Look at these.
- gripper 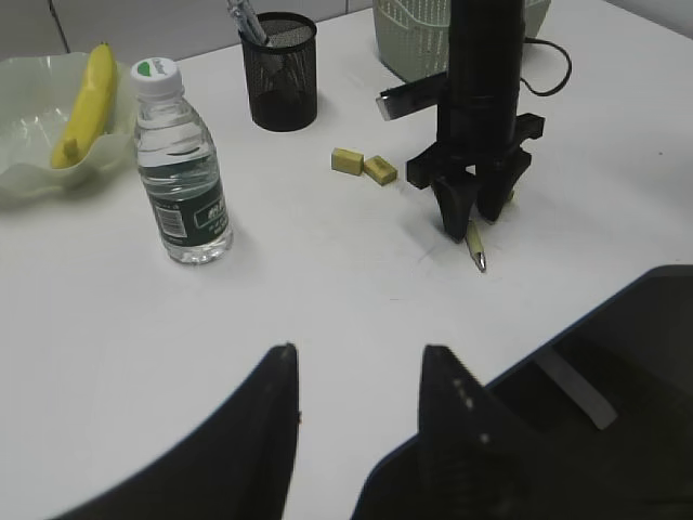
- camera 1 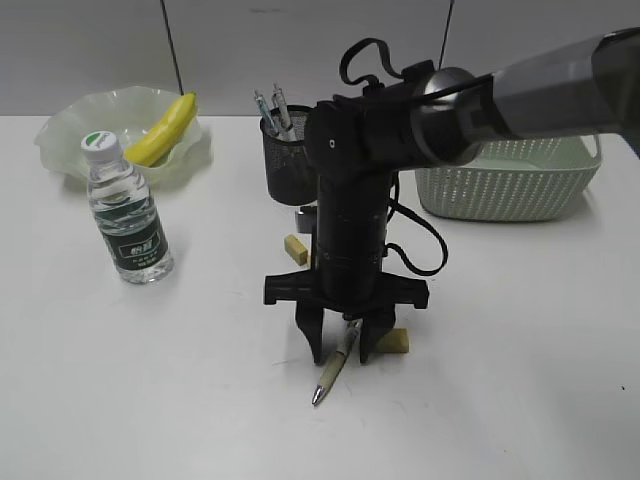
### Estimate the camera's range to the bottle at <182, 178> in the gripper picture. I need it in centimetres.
39.3 centimeters.

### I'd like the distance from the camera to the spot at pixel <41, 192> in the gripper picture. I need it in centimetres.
51.2 centimeters.

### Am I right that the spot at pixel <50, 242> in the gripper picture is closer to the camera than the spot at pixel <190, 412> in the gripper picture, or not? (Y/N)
N.

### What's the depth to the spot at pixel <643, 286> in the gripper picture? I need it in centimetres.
46.2 centimeters.

